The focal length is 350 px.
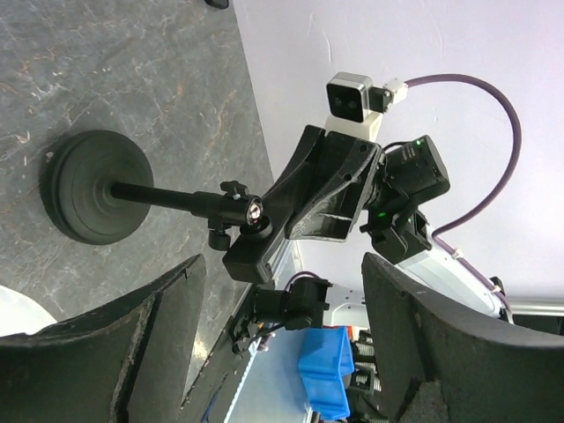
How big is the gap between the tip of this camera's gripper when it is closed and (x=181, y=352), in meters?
0.057

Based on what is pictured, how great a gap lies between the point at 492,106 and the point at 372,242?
0.447 meters

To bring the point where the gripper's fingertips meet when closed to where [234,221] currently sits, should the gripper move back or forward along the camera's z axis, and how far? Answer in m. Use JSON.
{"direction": "forward", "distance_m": 0.126}

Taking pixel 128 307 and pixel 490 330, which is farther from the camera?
pixel 128 307

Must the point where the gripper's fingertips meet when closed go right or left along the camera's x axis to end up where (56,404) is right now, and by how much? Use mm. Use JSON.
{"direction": "left", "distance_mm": 37}

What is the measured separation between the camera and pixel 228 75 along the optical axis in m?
0.633

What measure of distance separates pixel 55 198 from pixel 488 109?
2.414 ft

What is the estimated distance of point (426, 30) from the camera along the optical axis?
642 mm

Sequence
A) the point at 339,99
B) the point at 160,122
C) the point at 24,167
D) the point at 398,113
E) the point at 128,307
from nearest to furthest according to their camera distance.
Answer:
the point at 128,307, the point at 24,167, the point at 339,99, the point at 160,122, the point at 398,113

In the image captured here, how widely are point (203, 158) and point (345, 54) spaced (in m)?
0.378

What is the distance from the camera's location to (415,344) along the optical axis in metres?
0.086

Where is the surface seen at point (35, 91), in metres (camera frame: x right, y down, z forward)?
(-0.215, -0.104, 0.292)

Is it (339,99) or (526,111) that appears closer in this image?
(339,99)

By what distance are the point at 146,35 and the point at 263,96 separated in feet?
1.197

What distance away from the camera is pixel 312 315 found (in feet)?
1.964

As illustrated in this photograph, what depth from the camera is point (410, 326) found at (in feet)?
0.291

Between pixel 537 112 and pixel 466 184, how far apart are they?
0.187 m

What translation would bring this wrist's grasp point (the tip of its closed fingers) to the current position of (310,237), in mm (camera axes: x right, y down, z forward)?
(23, 4, 173)

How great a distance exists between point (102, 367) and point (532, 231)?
3.037ft

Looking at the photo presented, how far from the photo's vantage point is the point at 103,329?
7.0 centimetres

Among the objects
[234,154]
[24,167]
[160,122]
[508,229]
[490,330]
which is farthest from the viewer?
[508,229]

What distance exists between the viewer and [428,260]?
0.461m

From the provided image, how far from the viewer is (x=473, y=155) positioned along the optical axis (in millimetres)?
727

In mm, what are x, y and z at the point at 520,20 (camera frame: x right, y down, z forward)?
(408, -336, 598)

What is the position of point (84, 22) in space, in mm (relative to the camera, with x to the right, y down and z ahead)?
(-203, -190, 341)

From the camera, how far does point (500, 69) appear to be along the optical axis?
64.0 cm

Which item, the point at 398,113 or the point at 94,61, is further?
the point at 398,113
